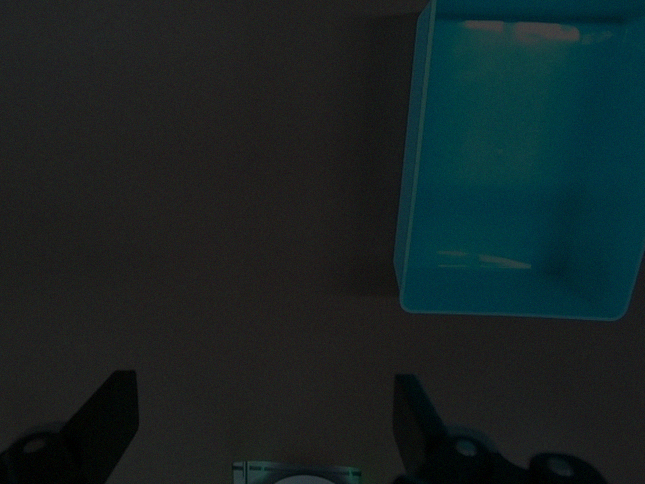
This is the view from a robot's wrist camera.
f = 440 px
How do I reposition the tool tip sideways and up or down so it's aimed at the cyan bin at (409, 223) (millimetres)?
right by 124 / up by 28
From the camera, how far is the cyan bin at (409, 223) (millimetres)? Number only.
439
